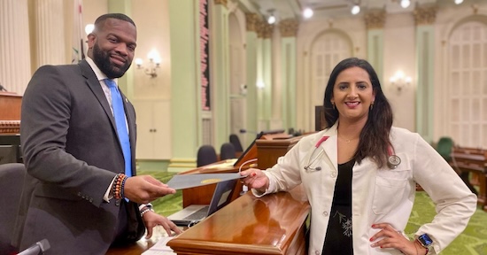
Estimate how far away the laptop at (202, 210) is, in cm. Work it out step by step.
Edges: (174, 223), (238, 180)
Real size ≈ 40.0 cm
Apparent size = √((238 - 174)² + (223 - 180)²) = 77 px
Focal length ≈ 350 px
Distance from the camera = focal length · real size / apparent size = 350 · 40.0 / 77 = 181.8 cm
